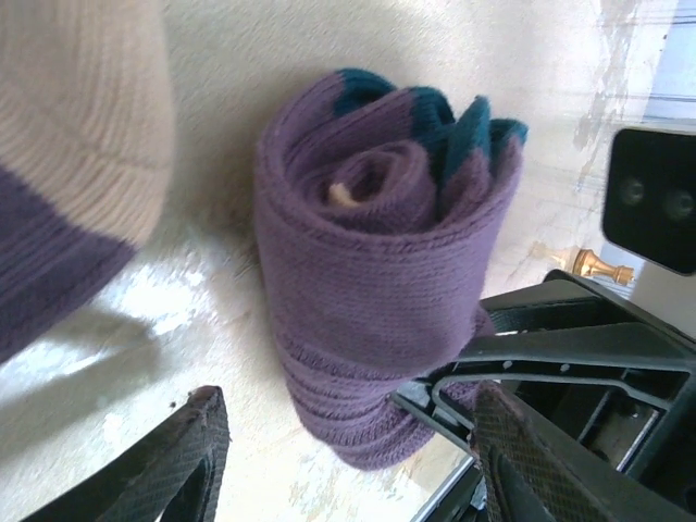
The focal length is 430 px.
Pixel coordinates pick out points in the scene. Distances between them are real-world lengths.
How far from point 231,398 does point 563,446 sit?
8.8 cm

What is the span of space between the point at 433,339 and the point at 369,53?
81 millimetres

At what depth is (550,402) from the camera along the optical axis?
5.50 inches

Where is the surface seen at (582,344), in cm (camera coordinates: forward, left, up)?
(11.7, -6.7, -2.4)

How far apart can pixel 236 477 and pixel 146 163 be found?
112 millimetres

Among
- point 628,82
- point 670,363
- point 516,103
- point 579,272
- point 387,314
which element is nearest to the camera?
point 387,314

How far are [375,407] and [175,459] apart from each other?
2.48 inches

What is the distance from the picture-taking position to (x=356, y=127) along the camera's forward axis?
0.104 metres

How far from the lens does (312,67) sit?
107mm

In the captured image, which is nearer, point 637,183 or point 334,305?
point 334,305

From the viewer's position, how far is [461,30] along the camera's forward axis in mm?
149

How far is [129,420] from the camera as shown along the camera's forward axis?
0.099 meters

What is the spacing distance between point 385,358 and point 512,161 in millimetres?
50

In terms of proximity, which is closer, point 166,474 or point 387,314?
point 166,474

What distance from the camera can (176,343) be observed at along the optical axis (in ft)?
0.336

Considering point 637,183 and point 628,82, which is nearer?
point 637,183

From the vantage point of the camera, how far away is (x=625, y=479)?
5.8cm

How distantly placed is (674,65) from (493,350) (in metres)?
0.493

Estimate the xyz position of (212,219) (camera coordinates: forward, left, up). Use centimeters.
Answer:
(9.9, 3.1, 0.9)

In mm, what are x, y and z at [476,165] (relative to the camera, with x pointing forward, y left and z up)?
(85, -27, 19)

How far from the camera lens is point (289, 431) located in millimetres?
147

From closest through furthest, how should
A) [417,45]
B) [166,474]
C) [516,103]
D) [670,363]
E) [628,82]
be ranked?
[166,474] < [670,363] < [417,45] < [516,103] < [628,82]

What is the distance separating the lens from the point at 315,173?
10.1 centimetres
